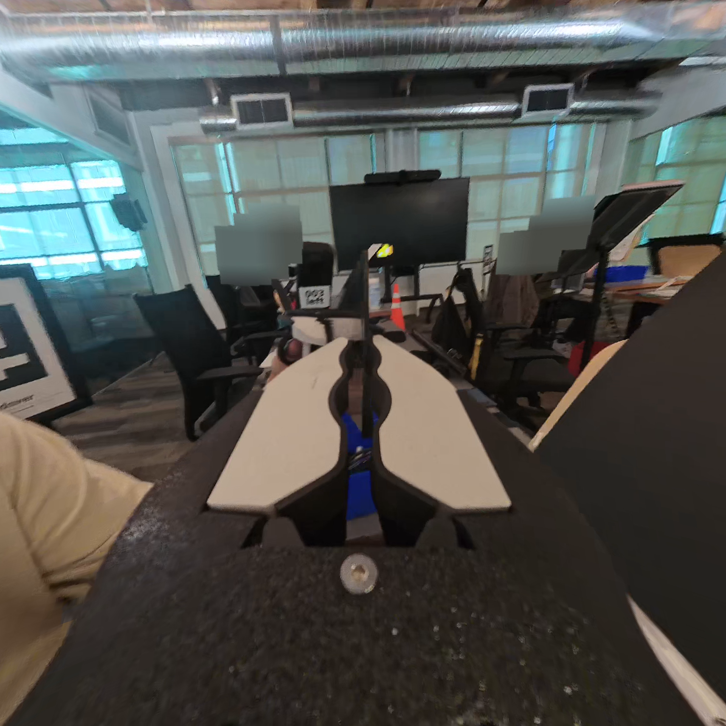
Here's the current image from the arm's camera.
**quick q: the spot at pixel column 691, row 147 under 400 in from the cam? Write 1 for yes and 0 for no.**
1

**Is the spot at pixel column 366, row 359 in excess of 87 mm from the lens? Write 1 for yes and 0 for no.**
1

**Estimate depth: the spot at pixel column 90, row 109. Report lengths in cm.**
Roughly 326.6 cm from the viewpoint.

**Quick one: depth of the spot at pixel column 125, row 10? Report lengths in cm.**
Somewhere near 266.5 cm.

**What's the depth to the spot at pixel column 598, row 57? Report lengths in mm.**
About 3048 mm.

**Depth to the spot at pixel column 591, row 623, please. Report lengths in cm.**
The spot at pixel column 591, row 623 sits about 4.7 cm away.

